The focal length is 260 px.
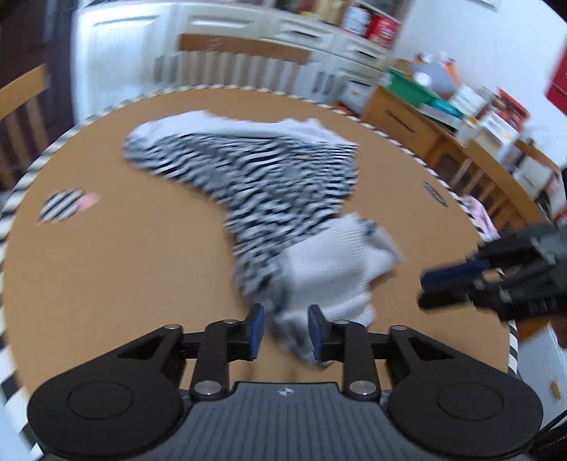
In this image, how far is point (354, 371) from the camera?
6.5 centimetres

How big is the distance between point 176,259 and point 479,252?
24.9 centimetres

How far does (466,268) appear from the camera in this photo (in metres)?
0.14

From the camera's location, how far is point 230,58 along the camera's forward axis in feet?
2.32

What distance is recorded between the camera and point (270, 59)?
2.456ft

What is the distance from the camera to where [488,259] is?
14.1 centimetres

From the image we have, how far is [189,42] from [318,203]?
693mm

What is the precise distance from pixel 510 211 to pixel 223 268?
2.825 feet

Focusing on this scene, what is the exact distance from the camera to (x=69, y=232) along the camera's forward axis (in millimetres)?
203

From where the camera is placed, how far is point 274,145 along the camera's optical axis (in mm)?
394

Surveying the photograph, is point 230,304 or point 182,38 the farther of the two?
point 182,38

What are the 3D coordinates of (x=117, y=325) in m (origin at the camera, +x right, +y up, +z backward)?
(-0.132, -0.066, -0.169)

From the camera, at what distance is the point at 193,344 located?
86mm

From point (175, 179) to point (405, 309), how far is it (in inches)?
12.17

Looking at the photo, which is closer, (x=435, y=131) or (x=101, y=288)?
(x=101, y=288)

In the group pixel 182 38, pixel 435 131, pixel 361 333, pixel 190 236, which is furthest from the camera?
pixel 435 131

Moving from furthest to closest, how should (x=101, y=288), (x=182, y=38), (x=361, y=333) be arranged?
(x=182, y=38) > (x=101, y=288) > (x=361, y=333)

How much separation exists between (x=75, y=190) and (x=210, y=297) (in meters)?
0.22

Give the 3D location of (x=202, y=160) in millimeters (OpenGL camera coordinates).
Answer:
(-108, 106, -320)

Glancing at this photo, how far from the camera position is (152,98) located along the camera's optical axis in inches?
17.66

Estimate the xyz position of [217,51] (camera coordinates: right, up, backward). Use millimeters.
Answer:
(-220, 611, -663)

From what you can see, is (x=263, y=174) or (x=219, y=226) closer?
(x=219, y=226)

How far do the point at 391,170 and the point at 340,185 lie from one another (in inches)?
7.82
